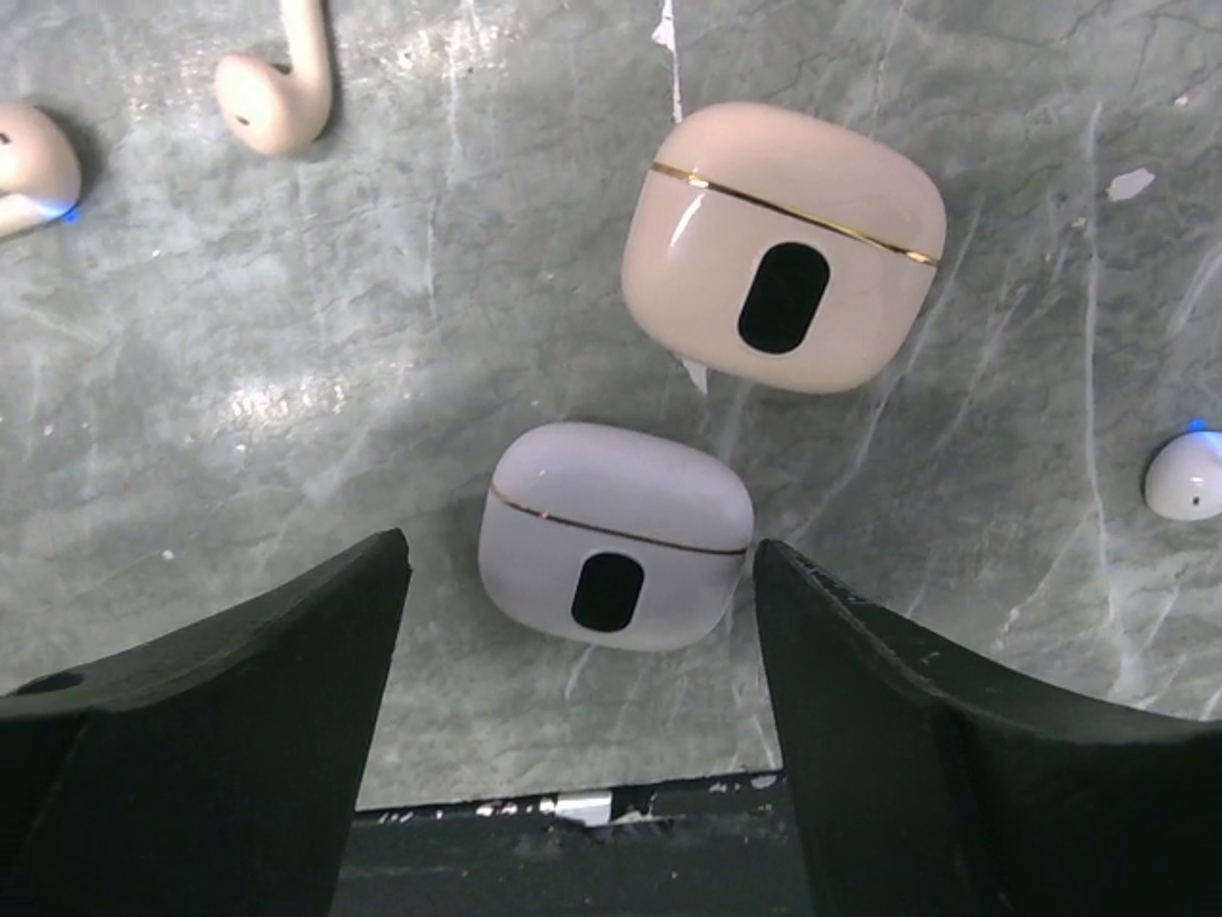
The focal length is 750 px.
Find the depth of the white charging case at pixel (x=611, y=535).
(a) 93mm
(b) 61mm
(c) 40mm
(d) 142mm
(d) 142mm
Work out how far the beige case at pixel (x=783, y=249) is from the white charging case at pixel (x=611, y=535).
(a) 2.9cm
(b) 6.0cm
(b) 6.0cm
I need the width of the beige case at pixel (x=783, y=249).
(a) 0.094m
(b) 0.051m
(b) 0.051m
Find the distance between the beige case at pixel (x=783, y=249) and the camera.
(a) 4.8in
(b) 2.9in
(a) 4.8in
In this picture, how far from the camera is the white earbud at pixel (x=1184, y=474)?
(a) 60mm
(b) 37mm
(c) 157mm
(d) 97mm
(c) 157mm
